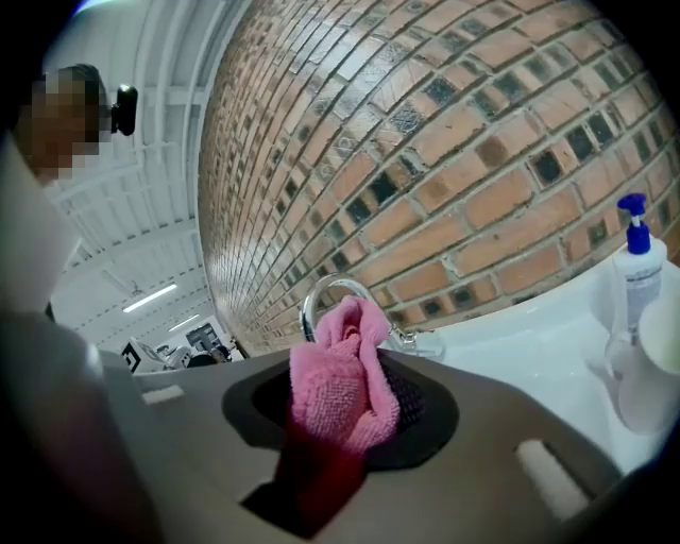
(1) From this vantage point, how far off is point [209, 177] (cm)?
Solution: about 81.1 cm
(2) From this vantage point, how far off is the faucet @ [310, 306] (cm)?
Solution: about 21.2 cm
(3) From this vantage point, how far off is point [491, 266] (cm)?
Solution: about 20.2 cm
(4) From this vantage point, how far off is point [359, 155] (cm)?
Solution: about 26.0 cm
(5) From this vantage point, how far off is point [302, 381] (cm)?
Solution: about 7.0 cm
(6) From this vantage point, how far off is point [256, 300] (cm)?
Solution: about 93.3 cm
